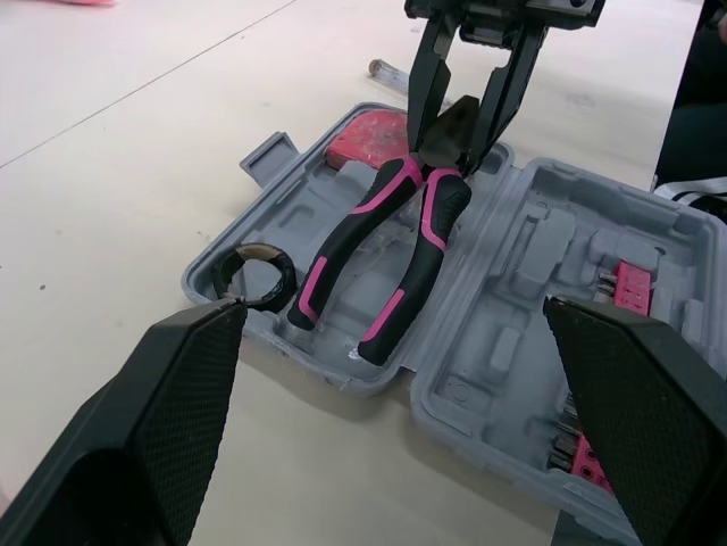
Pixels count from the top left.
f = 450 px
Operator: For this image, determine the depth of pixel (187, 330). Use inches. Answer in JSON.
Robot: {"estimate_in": 2.9}
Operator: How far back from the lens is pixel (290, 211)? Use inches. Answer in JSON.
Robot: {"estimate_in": 10.0}
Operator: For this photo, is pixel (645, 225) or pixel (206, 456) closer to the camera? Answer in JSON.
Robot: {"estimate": "pixel (206, 456)"}
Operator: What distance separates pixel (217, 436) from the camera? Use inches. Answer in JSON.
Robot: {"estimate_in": 3.3}
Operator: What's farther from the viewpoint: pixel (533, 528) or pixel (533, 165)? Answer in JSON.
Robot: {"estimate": "pixel (533, 165)"}
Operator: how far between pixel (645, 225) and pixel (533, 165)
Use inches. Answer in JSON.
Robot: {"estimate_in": 2.9}
